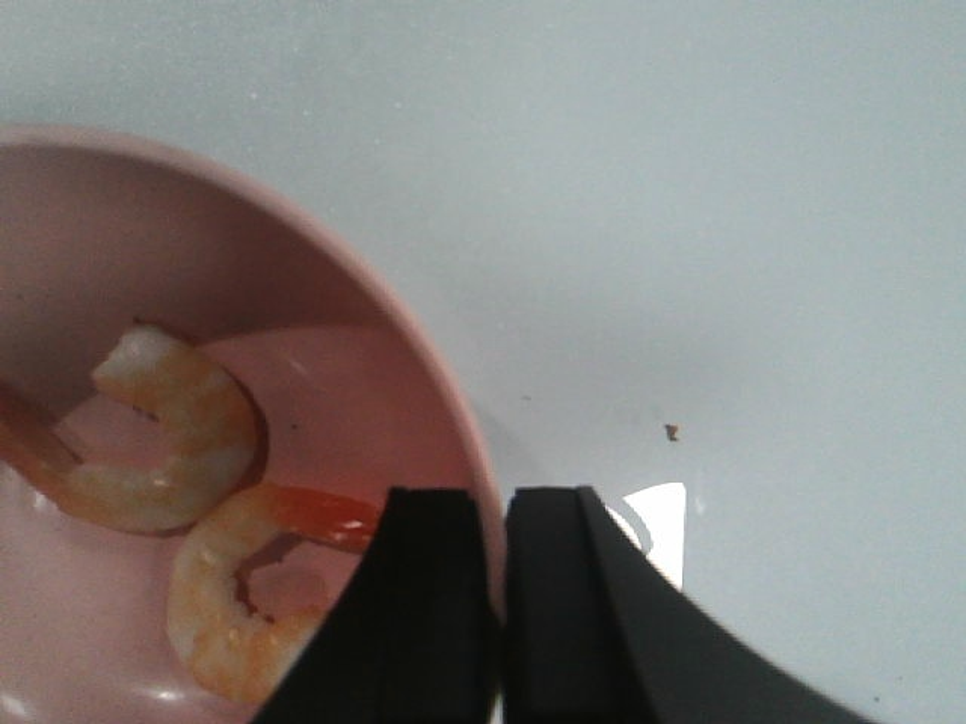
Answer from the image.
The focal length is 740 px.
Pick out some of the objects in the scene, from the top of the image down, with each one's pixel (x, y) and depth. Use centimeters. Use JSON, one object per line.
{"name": "shrimp", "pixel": [209, 423], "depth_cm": 16.0}
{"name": "shrimp", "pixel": [236, 652], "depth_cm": 15.6}

